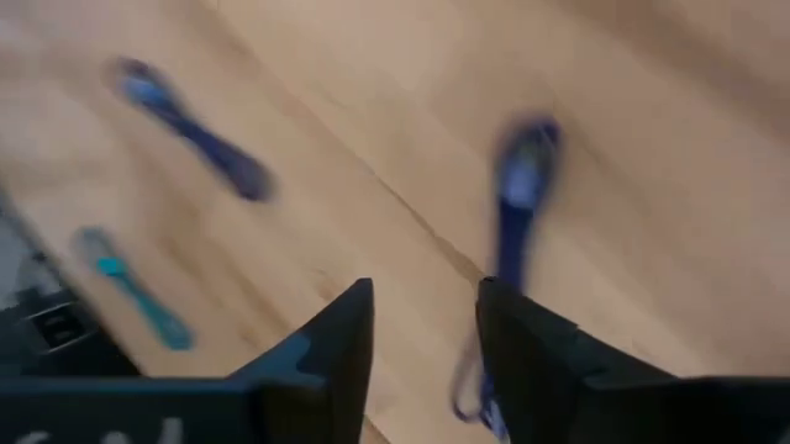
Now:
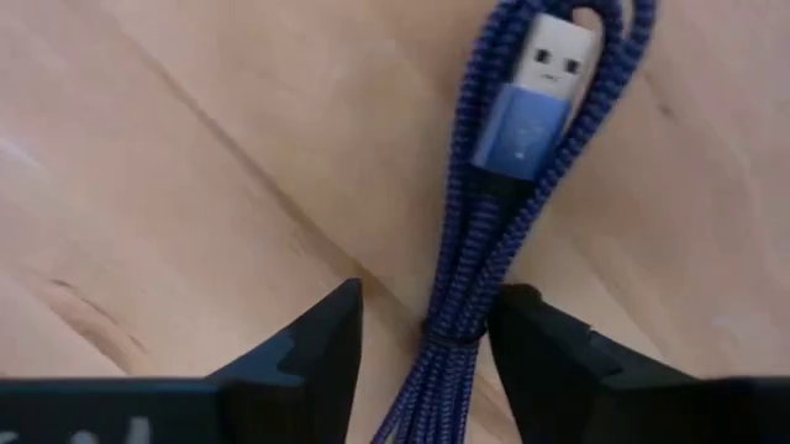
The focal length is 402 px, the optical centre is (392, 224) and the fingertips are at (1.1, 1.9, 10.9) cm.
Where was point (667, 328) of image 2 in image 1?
[643, 296]
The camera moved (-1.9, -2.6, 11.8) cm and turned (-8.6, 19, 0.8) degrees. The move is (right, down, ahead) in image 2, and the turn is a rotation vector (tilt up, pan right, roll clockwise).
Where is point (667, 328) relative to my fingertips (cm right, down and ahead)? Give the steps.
Same point in image 1: (643, 296)
Lens distortion: small
Without the rotation = (643, 296) rotated by (8.6, -19, -0.8) degrees = (483, 227)
Parallax in x = 483 - 667 = -184 px
Pixels from centre = 483 - 392 = 91 px
Depth = (focal length * move right - pixels from centre * move ahead) / parallax = (402 * (-1.9) - 91 * 11.8) / (-184) = (-763.8 - 1073.8) / (-184) = -1837.6 / (-184) = 10.0 cm
Right of the camera = (x - centre x) * depth / focal length = (667 - 392) * 10.0 / 402 = 6.8 cm
Down from the camera = (y - centre y) * depth / focal length = (328 - 224) * 10.0 / 402 = 2.6 cm
Offset = (right, down, depth) - fingertips = (6.8, 2.6, 10.0) - (1.1, 1.9, 10.9) = (5.7, 0.7, -0.9) cm
Is that point where the fingertips would close? no
